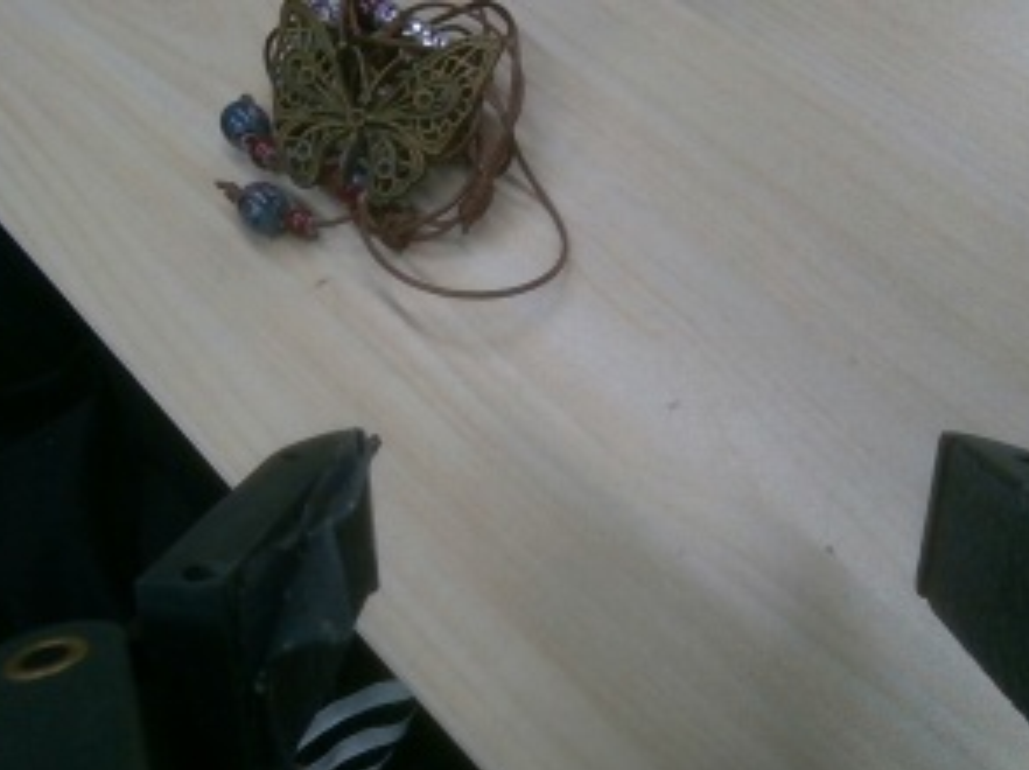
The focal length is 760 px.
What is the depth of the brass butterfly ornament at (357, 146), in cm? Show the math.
Real size ≈ 5.9 cm
Endpoints: (234, 142), (520, 152)
Size in pixels = √((520 − 234)² + (152 − 142)²) = 286 px
Depth = focal length × real size ÷ size in pixels = 760 × 5.9 ÷ 286 = 15.7 cm
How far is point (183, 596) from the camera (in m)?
0.062
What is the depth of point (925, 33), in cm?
15.9
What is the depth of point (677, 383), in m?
0.141
